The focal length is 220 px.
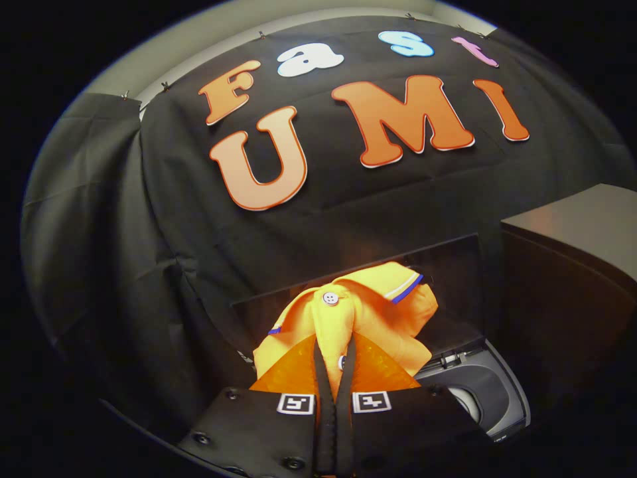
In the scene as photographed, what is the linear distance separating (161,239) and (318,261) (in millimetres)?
587

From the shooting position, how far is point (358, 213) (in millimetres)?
603

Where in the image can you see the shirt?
(361, 312)

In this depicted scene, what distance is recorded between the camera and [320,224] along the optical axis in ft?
2.087

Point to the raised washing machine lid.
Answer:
[454,265]

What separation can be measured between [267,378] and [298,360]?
0.023m

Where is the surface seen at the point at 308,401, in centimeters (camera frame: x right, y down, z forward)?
(-0.6, 7.1, 6.0)

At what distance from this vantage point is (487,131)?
0.454m

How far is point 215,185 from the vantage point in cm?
68.2

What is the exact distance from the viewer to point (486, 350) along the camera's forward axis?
22.0cm

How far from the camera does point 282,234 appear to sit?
0.671 metres

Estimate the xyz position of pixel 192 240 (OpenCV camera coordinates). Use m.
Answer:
(-0.459, 0.002, 0.695)

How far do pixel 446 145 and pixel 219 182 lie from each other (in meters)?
0.732

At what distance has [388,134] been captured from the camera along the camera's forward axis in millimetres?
527

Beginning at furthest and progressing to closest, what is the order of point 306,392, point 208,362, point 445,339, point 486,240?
point 208,362
point 486,240
point 445,339
point 306,392

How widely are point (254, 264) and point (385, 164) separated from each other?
0.552 metres

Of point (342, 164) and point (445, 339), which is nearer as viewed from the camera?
point (445, 339)

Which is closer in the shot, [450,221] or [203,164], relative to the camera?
[450,221]

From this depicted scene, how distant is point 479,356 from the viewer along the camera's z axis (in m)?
0.218
